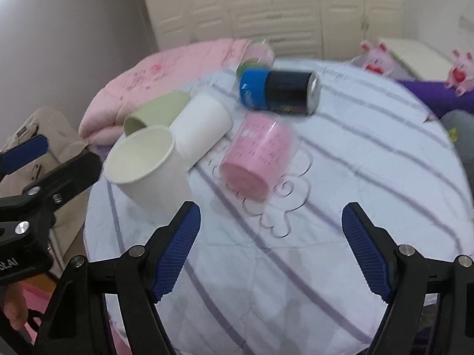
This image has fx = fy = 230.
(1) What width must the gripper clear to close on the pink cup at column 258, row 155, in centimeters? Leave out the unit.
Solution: 5.7
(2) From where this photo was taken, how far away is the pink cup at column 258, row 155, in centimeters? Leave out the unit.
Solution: 20.2
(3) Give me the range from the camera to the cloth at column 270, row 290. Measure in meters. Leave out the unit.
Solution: 0.151
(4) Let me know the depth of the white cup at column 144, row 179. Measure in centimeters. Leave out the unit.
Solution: 15.0
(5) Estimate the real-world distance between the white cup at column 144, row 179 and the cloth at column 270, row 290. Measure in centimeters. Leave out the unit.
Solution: 12.8
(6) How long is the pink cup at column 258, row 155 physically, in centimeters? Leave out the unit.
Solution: 8.4
